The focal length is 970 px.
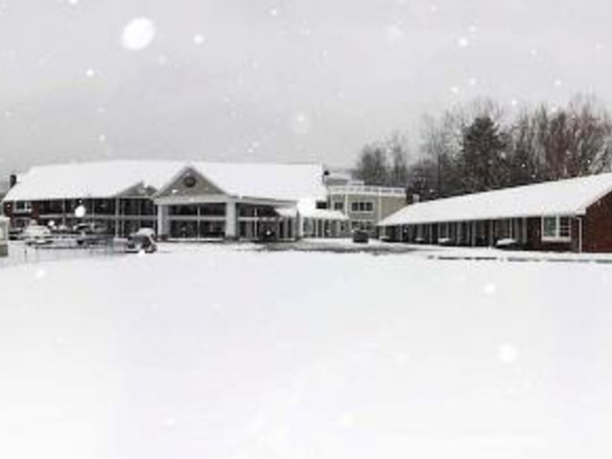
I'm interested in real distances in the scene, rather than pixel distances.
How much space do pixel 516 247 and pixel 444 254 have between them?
8.87 metres

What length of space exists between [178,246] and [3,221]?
15897 mm

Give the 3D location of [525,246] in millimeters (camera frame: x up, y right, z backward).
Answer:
(-1000, 12766, -56553)

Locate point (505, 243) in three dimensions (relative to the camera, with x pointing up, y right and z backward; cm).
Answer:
(-82, 1202, -5864)

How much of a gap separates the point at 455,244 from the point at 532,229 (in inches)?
575

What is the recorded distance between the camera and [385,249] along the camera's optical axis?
60.5 metres

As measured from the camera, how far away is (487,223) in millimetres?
63174

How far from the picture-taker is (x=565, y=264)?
40.4m

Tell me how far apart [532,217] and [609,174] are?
482 cm

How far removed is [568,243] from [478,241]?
13347mm

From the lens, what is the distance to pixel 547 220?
2131 inches

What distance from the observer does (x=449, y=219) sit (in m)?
69.7

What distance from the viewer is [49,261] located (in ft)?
142

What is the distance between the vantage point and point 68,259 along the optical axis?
151 feet

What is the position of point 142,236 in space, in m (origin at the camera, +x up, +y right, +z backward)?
(-0.39, -9.57, -56.96)

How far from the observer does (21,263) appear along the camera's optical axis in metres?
41.8

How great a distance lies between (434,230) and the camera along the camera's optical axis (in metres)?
76.7
